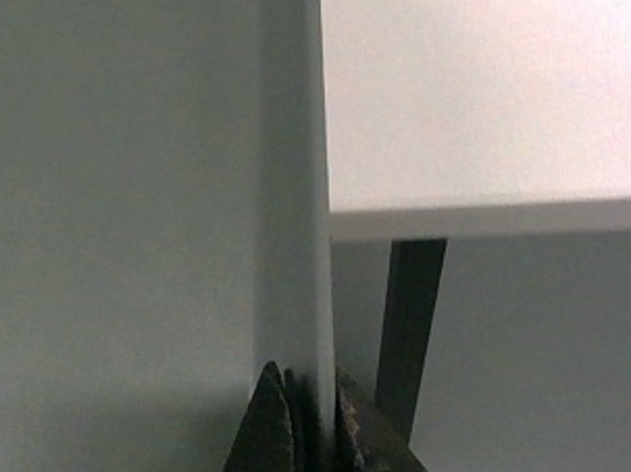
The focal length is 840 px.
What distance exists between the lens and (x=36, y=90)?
0.12 meters

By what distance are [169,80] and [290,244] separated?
1.41 inches

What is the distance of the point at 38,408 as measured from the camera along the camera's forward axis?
0.11m

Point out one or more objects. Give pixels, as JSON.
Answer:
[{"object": "dark counter leg", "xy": [405, 315]}]

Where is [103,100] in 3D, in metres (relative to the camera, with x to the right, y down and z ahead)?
(-0.033, -0.021, 0.124)

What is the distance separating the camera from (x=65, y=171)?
119 millimetres

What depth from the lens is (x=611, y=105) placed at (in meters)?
0.27

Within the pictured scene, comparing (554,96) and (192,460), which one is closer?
(192,460)

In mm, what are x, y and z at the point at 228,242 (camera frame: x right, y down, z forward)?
(-12, 1, 116)

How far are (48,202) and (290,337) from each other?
1.63 inches

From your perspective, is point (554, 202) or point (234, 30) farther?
point (554, 202)

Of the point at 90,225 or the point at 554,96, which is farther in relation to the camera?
the point at 554,96

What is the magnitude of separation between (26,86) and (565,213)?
0.18m

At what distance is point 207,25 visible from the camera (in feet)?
0.43

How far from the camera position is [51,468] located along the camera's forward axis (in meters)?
0.10

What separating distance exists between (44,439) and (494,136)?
0.19 metres

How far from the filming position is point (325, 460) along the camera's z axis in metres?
0.09

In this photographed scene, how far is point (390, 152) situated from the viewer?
9.98 inches
